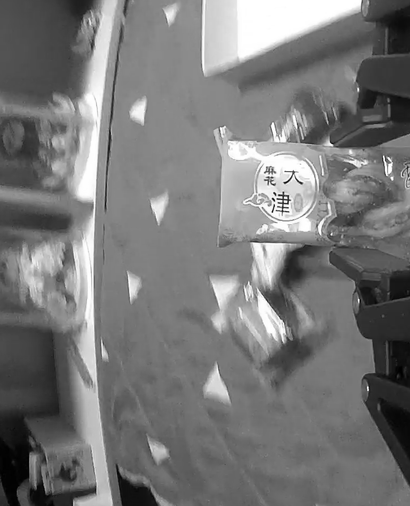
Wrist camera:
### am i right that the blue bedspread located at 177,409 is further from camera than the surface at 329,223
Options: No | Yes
Yes

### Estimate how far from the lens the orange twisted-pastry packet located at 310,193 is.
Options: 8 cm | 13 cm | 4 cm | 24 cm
13 cm

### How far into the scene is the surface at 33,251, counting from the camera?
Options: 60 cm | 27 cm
60 cm

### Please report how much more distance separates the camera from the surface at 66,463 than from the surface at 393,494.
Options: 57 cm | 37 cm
37 cm

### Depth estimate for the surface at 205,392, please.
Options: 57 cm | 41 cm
41 cm

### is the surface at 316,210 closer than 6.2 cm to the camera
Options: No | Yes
No

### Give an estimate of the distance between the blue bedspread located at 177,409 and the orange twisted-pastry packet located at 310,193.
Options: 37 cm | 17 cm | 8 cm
37 cm

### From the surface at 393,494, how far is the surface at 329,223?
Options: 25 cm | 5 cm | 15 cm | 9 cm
25 cm

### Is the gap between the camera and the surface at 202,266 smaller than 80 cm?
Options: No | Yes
Yes

